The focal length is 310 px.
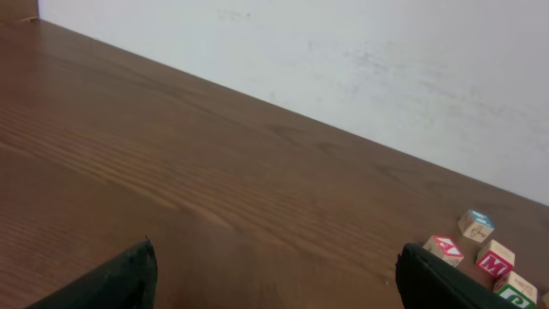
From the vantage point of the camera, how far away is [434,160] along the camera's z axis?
61.4 centimetres

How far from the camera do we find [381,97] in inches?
22.43

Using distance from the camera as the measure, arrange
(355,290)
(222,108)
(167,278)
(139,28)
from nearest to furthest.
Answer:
1. (167,278)
2. (355,290)
3. (222,108)
4. (139,28)

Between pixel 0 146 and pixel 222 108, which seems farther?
pixel 222 108

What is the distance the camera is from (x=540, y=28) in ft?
1.57

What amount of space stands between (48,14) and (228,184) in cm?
53.4

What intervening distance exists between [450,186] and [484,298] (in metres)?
0.57

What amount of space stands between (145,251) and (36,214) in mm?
245

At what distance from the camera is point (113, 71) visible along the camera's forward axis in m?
0.52

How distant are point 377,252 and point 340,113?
30.7 centimetres

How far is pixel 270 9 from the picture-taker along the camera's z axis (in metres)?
0.53

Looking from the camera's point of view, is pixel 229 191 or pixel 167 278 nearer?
pixel 167 278

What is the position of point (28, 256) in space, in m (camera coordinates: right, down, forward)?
(-0.188, 0.078, 0.235)

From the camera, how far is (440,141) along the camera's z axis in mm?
592

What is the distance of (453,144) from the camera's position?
0.59 metres

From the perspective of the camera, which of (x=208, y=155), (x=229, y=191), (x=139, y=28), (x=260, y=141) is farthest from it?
(x=139, y=28)

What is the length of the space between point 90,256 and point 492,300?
276mm

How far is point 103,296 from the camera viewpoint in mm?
69

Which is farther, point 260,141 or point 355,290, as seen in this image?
point 260,141

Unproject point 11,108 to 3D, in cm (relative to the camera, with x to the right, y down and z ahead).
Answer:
(-31.4, -5.5, 36.5)

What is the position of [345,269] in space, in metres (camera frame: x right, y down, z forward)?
(0.075, 0.122, 0.324)

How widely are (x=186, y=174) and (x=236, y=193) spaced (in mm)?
63

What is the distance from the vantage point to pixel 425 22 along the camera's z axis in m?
0.50
